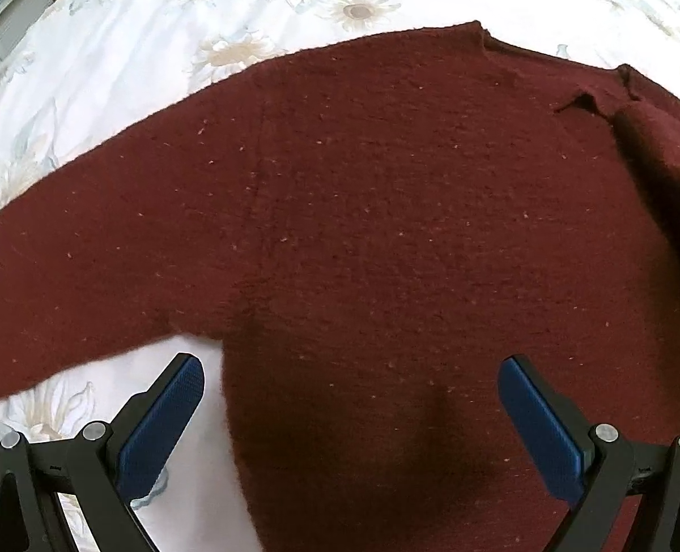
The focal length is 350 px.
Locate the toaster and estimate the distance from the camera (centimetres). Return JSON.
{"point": null, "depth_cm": null}

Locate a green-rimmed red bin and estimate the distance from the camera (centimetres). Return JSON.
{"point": null, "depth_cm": null}

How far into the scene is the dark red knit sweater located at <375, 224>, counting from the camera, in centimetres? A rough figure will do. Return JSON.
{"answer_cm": 17}

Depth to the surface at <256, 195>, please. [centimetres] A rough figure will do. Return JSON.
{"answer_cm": 18}

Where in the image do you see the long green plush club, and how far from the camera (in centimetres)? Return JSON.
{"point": null, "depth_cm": null}

